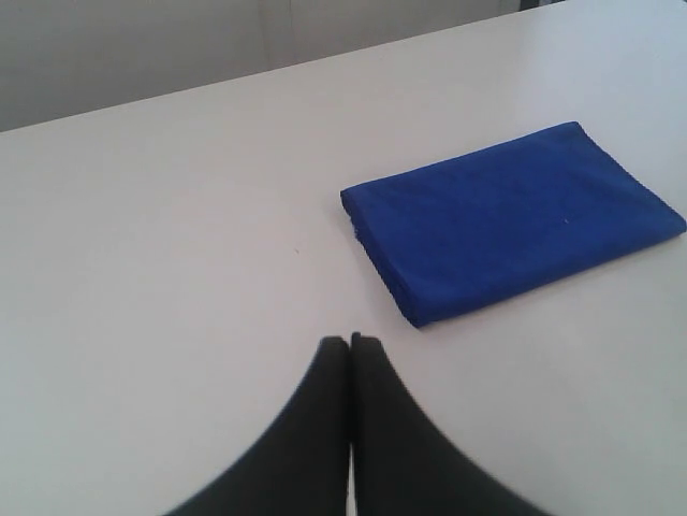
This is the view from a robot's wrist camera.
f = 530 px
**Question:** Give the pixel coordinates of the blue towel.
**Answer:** (514,220)

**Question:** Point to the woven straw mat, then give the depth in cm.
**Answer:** Woven straw mat not found

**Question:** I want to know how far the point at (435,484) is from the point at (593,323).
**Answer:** 44 cm

